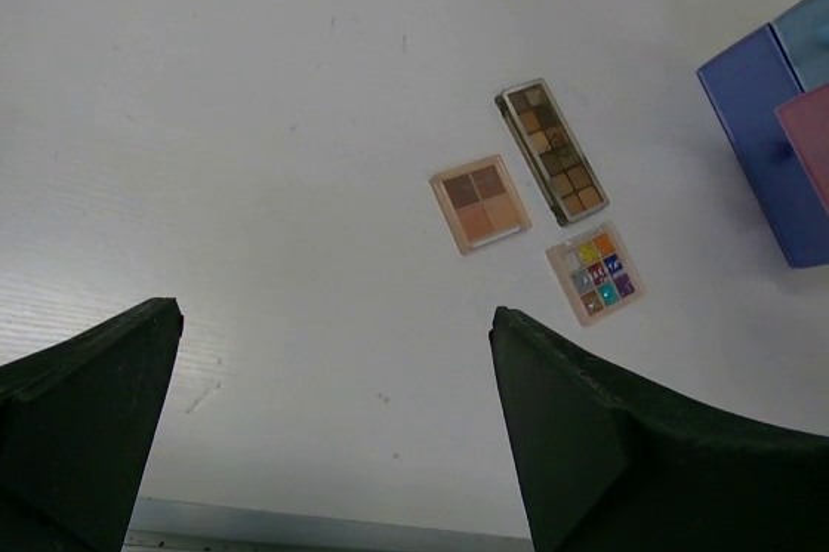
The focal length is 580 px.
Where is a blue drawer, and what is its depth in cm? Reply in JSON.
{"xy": [804, 24], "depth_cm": 50.8}
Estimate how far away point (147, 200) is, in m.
0.40
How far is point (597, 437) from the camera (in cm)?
8.5
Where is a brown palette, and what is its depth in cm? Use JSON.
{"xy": [478, 200], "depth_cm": 47.1}
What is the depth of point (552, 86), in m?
0.53
